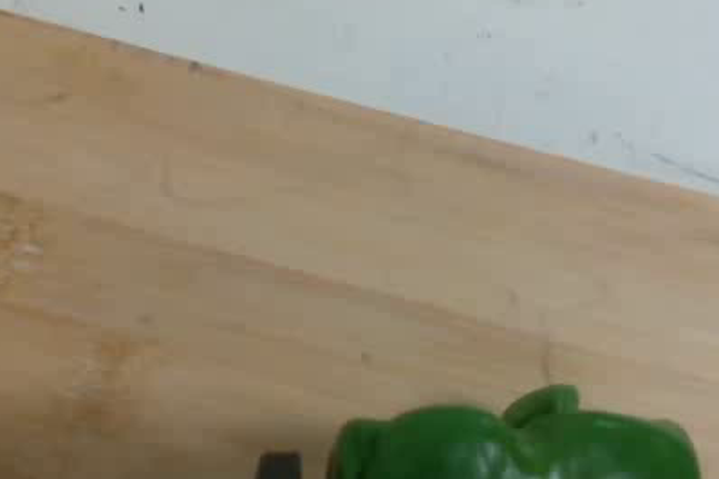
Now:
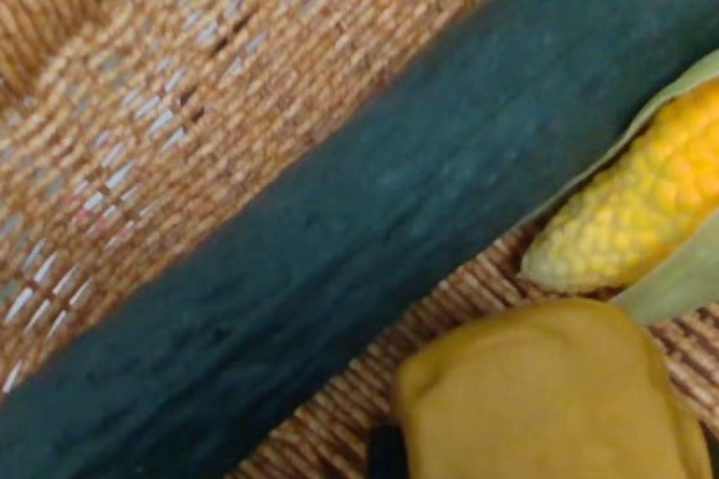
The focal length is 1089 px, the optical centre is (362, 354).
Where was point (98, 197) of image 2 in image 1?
out of view
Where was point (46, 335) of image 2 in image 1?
out of view
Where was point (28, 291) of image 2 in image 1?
out of view
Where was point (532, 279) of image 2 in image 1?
out of view
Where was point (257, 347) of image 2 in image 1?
out of view
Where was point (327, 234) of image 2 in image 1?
out of view
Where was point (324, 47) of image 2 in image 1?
out of view
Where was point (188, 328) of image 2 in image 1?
out of view
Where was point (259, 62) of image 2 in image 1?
out of view
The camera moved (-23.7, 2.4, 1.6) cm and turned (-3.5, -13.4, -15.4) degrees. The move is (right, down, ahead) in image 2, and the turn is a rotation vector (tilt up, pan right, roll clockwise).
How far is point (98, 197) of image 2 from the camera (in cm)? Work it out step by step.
In image 1: out of view, so can't triangulate
Depth by eye ≈ 24.2 cm
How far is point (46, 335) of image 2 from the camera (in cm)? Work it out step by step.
In image 1: out of view, so can't triangulate
Depth by eye ≈ 24.3 cm
